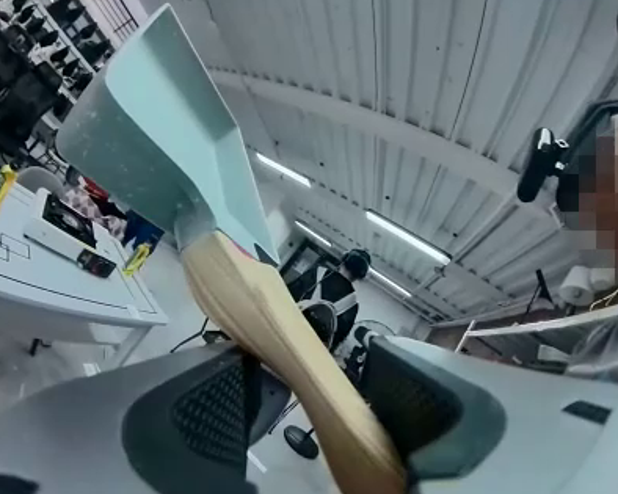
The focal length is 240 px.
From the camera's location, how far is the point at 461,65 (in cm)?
114.6

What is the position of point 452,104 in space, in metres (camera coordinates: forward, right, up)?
(1.453, 1.099, 1.073)

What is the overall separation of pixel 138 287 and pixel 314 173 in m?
3.608

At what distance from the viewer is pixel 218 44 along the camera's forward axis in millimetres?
2493

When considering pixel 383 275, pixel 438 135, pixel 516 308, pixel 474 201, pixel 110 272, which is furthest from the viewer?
pixel 383 275

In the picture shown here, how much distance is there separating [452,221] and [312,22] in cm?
262.1

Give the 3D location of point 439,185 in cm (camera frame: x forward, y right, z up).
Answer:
(230.3, 141.2, 64.3)

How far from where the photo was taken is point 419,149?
1.800 m

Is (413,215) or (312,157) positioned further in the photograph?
(312,157)

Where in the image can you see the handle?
[297,380]

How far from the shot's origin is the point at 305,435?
2125 millimetres

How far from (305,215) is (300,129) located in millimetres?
2708

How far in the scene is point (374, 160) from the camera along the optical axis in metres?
2.719

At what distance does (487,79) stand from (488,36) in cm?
29.2

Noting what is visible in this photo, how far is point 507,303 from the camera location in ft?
9.167

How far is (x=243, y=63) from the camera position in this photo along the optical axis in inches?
101.72

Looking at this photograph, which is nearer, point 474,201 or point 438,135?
point 438,135

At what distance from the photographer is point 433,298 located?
4.756 m
